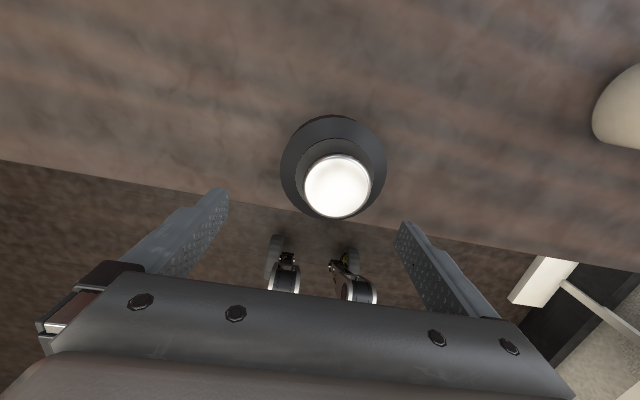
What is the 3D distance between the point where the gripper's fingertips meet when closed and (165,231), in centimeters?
8.3

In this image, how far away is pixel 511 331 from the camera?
2.65 inches

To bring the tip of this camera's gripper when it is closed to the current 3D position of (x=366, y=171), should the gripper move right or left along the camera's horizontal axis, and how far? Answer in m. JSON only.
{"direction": "right", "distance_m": 0.041}

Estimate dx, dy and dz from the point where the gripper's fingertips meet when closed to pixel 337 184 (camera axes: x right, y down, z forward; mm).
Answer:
(17, -25, 46)

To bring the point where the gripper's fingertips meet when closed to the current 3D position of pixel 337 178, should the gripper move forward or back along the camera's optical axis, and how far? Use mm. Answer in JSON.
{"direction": "forward", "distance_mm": 44}

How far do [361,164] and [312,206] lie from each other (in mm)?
55

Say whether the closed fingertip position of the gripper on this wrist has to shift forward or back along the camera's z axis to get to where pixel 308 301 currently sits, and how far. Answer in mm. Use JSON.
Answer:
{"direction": "back", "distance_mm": 91}

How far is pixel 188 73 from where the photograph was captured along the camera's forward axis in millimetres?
231

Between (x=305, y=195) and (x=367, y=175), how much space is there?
5.5 cm

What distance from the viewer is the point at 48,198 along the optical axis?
42.01 inches

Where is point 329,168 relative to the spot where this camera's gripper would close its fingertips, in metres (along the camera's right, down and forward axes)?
(0.010, -0.038, 0.040)

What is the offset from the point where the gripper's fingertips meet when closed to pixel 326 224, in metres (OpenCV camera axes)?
(0.034, 0.109, 1.004)

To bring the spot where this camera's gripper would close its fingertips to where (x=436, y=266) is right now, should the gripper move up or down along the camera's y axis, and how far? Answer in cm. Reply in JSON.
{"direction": "down", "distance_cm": 2.0}

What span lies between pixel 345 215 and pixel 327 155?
5.7 cm

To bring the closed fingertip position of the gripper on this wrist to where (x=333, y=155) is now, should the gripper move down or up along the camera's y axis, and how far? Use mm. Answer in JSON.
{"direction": "up", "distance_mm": 48}

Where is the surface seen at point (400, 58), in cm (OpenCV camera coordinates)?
(7.9, -13.9, 22.9)

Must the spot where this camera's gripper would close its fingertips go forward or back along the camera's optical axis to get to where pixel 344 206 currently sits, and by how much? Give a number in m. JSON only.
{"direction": "forward", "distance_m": 0.055}

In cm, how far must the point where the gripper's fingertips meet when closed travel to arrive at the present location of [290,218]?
99.8

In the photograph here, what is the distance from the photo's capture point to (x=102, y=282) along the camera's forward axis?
0.211 ft

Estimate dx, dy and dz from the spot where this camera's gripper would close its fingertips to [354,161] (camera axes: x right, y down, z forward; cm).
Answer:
(3.0, -4.4, 3.9)
